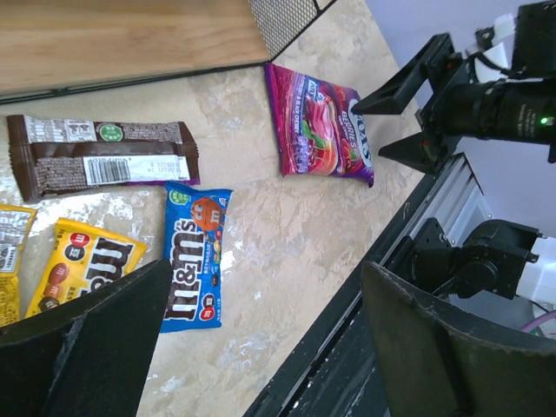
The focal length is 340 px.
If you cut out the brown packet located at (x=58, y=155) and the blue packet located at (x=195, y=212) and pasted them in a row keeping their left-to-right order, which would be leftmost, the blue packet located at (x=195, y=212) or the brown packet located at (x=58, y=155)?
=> the brown packet
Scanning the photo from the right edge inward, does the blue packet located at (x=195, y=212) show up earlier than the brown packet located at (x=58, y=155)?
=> yes
